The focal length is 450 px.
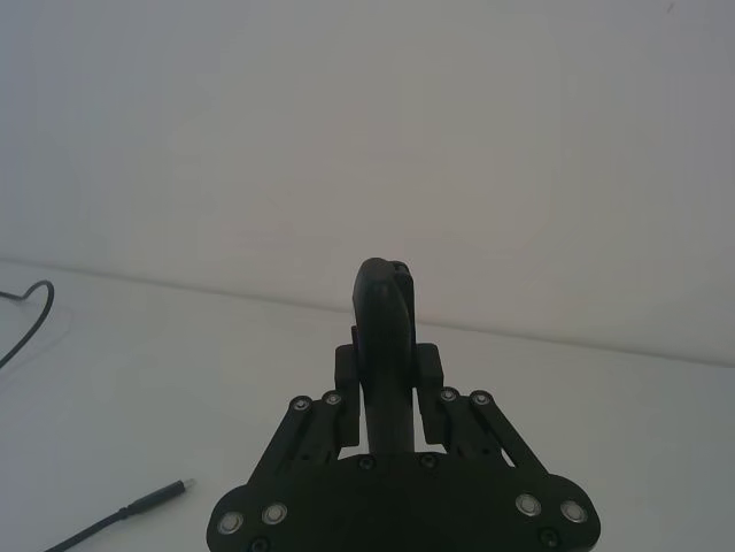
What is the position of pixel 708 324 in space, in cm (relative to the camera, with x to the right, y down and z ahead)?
(34.0, 4.9, 44.9)

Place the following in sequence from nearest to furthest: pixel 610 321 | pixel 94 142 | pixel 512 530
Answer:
pixel 512 530 < pixel 610 321 < pixel 94 142

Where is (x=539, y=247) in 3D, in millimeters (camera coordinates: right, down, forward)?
(171, -28, 454)

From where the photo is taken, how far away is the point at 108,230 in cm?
58.5

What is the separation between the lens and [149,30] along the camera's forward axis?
455mm

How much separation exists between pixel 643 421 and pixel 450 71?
33.8 cm

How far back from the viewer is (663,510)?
0.947 feet

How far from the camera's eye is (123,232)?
1.904ft

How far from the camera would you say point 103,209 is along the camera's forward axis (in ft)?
1.878

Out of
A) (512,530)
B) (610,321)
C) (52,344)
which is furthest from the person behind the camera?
(610,321)

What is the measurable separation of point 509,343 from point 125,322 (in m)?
0.393

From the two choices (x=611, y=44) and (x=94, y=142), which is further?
(x=94, y=142)

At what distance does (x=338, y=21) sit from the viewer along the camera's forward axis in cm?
40.8

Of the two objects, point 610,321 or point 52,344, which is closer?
point 52,344

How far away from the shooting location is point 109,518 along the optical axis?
25.9cm

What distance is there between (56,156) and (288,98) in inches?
12.84

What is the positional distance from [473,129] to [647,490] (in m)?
0.319

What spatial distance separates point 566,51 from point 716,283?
26.4 cm

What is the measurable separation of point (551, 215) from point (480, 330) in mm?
146

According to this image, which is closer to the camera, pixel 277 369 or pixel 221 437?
pixel 221 437

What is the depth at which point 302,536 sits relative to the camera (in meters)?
0.094

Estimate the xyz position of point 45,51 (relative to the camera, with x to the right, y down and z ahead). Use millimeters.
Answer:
(-359, -249, 495)

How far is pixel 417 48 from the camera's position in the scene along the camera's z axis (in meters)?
0.402
